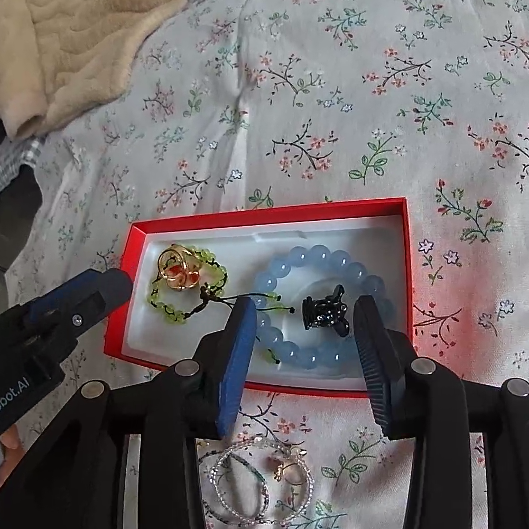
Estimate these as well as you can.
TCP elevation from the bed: 0.06 m
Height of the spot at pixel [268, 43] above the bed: 0.02 m
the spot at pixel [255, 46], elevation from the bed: 0.02 m
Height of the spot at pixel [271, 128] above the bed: 0.00 m
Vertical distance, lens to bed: 0.19 m
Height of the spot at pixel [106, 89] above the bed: 0.04 m
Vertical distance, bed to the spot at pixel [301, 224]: 0.03 m
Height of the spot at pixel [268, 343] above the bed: 0.04 m
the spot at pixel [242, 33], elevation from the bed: 0.03 m
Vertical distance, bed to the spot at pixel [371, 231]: 0.03 m
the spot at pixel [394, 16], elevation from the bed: 0.02 m
